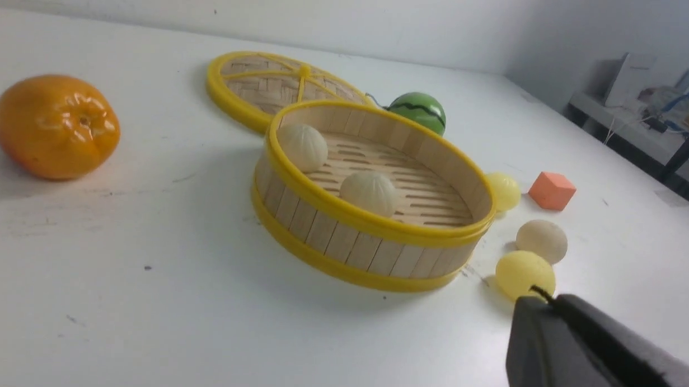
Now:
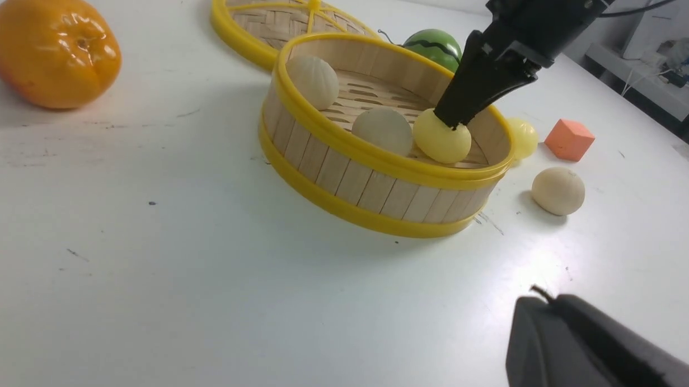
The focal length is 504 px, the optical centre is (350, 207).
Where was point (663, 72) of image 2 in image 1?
[645, 118]
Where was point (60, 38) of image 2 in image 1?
[63, 118]
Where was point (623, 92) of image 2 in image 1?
[606, 139]
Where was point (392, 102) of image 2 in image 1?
[380, 160]
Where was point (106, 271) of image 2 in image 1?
[102, 338]
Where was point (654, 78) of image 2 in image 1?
[636, 124]
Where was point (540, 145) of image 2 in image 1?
[523, 196]
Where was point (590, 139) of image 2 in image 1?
[572, 190]
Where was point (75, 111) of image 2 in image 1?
[75, 180]
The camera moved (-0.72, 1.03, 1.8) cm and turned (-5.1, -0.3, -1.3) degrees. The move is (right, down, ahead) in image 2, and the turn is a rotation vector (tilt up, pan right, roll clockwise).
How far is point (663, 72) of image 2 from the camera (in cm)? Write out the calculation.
Same point in image 1: (645, 118)
Lens distortion: small
With the camera's turn undone = (645, 118) rotated by (5.1, 0.3, 1.3) degrees = (657, 77)
Shift in x = 657 - 663 = -6 px, too small to triangulate
Estimated depth: about 127.9 cm
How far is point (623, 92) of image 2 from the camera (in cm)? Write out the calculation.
Same point in image 1: (606, 139)
Lens distortion: small
With the camera's turn undone = (606, 139) rotated by (5.1, 0.3, 1.3) degrees = (615, 98)
Shift in x = 615 - 623 = -8 px, too small to triangulate
Estimated depth: about 124.8 cm
